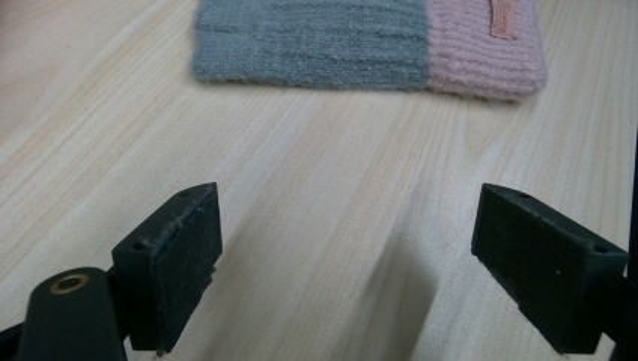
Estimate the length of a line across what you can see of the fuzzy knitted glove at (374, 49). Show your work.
Physical span ≈ 15.1 cm
Edge pixels: (196, 49), (540, 49)
Apparent span = 540 - 196 = 344 px
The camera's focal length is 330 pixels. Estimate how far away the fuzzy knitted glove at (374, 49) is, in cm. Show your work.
Distance = focal length · physical span / apparent span = 330 · 15.1 / 344 = 14.5 cm
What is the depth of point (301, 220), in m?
0.119
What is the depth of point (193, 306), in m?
0.076
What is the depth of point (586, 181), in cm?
14.1
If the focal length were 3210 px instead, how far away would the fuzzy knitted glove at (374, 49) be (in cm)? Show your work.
Distance = focal length · physical span / apparent span = 3210 · 15.1 / 344 = 140.9 cm
